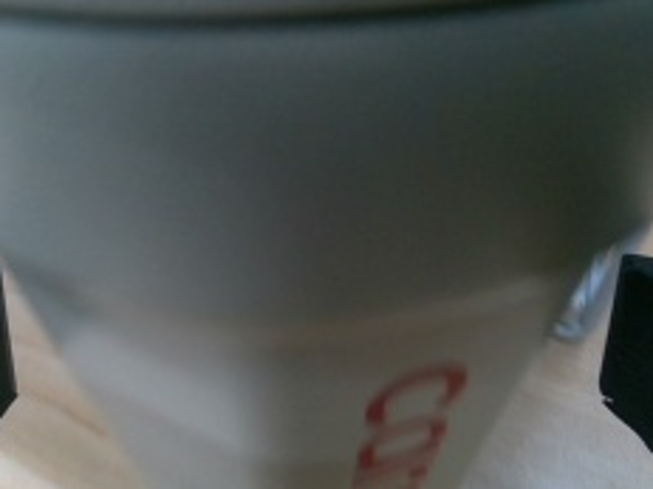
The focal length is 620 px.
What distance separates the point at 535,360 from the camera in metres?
0.179

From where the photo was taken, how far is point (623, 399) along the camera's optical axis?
0.287ft

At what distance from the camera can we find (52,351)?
0.173 metres

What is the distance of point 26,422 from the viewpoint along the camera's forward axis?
6.17 inches

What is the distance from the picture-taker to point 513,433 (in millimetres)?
163

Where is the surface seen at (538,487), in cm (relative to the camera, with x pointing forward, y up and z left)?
(15.4, -5.8, -5.0)

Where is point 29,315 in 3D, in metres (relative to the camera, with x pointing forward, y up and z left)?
(0.182, -0.022, 0.092)

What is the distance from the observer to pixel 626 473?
15.7cm

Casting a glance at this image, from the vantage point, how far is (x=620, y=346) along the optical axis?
8.7 cm

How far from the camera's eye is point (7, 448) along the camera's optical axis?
0.497 feet

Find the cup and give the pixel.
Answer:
(292, 244)
